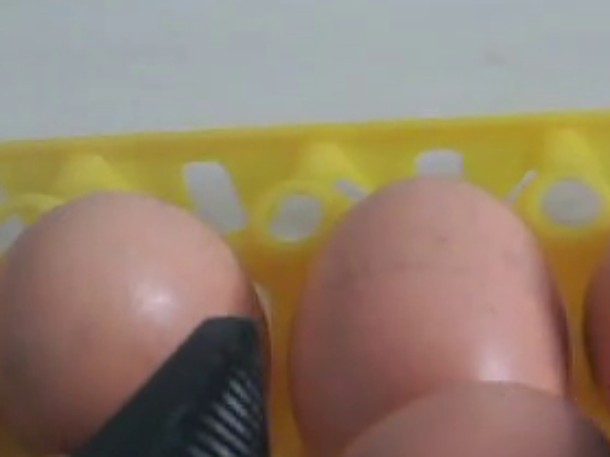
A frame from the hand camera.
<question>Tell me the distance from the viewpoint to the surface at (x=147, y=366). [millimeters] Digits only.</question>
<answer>160</answer>
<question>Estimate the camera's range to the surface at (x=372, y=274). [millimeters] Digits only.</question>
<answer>153</answer>
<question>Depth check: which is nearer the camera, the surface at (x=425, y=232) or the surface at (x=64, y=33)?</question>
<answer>surface at (x=425, y=232)</answer>
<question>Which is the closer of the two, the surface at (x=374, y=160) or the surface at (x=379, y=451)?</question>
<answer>surface at (x=379, y=451)</answer>
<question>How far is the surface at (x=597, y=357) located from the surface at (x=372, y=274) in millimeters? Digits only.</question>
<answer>36</answer>
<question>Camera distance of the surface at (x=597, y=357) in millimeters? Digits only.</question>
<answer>158</answer>
